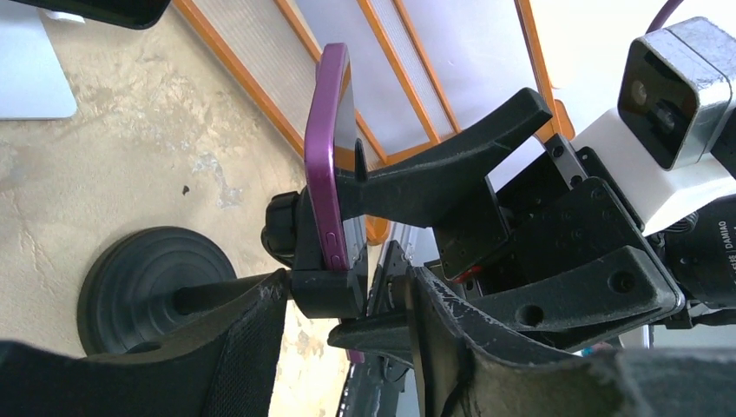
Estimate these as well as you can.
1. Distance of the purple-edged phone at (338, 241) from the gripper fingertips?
Roughly 2.7cm.
